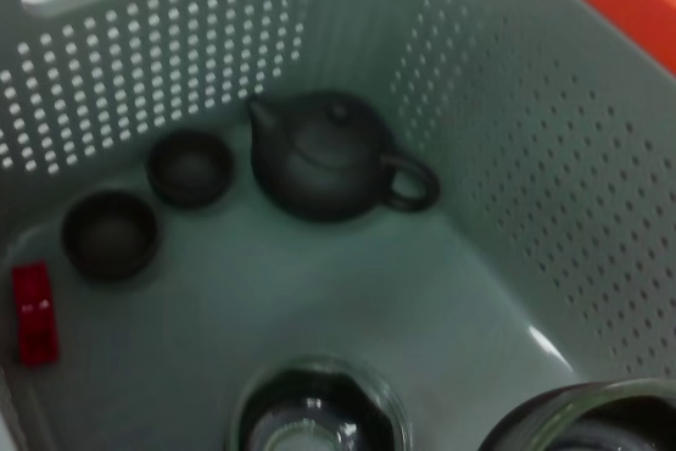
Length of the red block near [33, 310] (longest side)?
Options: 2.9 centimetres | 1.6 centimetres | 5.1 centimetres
5.1 centimetres
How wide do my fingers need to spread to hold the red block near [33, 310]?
1.6 centimetres
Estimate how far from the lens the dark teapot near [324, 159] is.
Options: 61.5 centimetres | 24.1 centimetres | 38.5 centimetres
38.5 centimetres
